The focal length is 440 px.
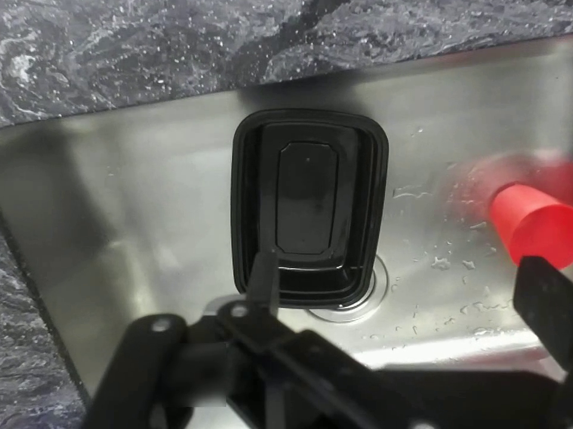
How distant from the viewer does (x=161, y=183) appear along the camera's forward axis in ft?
1.604

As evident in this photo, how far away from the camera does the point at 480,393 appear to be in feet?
0.281

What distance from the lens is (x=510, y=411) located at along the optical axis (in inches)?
3.17

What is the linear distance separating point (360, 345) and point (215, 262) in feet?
0.717

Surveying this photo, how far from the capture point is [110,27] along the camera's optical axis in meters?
0.306

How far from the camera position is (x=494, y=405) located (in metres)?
0.083

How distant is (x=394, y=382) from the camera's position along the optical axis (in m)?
0.082

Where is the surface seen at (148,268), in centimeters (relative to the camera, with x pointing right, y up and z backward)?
(-16.4, -6.5, -53.7)

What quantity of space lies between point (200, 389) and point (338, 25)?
24.7 centimetres

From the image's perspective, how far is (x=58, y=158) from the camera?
454 millimetres

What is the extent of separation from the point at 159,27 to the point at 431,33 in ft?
0.596

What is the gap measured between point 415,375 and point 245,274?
434 millimetres

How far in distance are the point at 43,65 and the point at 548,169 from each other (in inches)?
18.55

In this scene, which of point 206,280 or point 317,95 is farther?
point 206,280

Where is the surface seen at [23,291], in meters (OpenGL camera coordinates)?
(-0.231, -0.068, -0.405)

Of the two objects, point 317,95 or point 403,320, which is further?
point 403,320

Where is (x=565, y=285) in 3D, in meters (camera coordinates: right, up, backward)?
(0.084, -0.022, -0.127)

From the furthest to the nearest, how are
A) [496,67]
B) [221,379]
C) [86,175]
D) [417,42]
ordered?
[86,175] > [496,67] > [417,42] > [221,379]

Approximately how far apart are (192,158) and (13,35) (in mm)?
193

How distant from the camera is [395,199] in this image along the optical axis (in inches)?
18.98

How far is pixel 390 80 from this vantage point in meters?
0.427

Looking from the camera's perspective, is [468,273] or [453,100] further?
[468,273]

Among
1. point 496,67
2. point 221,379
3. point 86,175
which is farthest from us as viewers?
point 86,175
